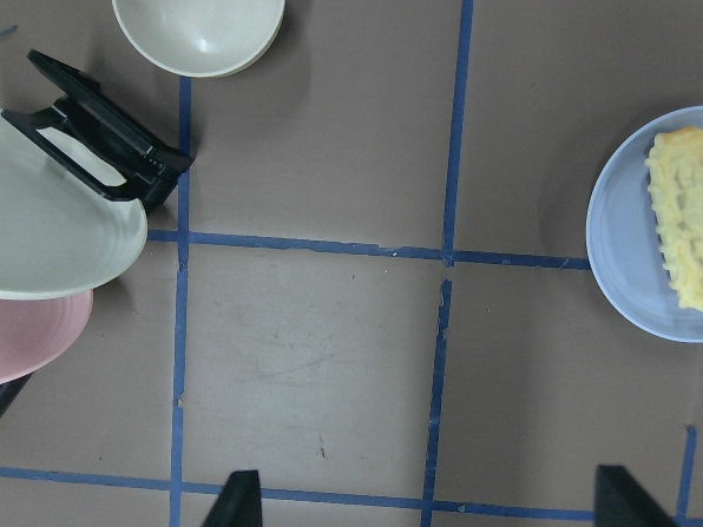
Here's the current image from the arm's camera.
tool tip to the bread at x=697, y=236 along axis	29 centimeters
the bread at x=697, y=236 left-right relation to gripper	Right
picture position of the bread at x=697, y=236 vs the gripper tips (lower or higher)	Higher
